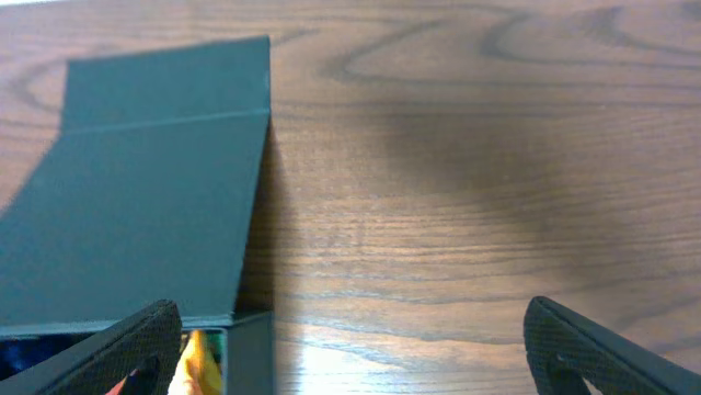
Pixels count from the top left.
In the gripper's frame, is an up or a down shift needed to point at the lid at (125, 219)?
down
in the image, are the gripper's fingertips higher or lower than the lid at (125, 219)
lower
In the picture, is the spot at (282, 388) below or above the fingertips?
below
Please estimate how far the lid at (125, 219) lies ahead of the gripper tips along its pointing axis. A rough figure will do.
about 0.14 m
